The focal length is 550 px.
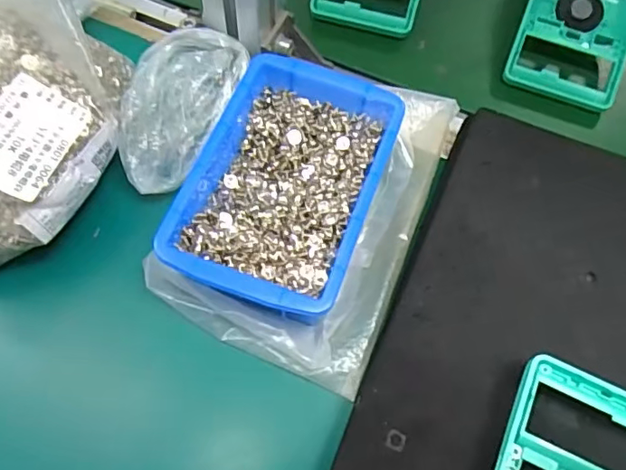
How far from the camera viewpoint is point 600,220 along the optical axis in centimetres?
32.4

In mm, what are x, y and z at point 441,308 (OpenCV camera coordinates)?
(69, 40, 296)

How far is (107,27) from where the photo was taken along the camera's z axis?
40.2 centimetres

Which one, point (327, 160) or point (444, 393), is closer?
point (444, 393)

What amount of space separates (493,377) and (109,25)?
0.353 metres

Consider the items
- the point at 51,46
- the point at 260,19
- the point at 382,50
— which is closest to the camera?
the point at 51,46

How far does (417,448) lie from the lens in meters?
0.265

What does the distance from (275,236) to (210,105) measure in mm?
101

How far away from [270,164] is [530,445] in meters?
0.206

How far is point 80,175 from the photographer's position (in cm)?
30.0

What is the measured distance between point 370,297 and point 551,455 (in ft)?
0.392

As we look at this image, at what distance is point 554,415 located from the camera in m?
0.278

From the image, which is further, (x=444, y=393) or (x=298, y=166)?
(x=298, y=166)

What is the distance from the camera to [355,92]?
13.11 inches

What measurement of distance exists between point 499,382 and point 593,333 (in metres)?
0.061

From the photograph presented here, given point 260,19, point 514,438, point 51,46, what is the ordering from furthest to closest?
point 260,19 → point 51,46 → point 514,438

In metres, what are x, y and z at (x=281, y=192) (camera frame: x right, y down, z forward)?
(-0.019, -0.026, 0.330)

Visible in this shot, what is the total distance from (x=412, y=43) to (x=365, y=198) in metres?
0.186

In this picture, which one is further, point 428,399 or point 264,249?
point 264,249

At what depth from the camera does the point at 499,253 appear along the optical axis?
0.310 metres

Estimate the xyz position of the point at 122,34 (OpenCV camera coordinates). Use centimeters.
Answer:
(-14.0, -14.7, 40.4)

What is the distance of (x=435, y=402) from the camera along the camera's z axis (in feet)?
0.899

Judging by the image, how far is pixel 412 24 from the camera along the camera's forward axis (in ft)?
1.363
